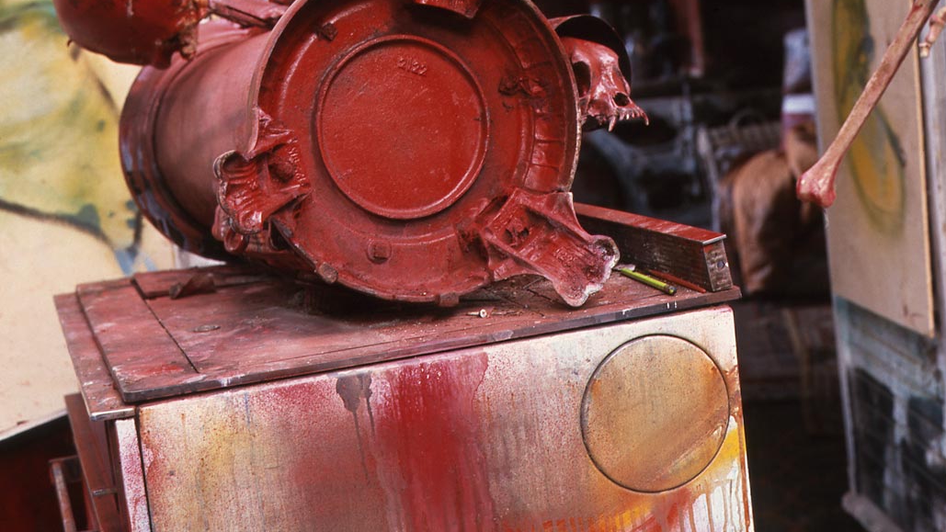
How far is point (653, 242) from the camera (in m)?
2.37
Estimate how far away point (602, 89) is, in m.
2.44
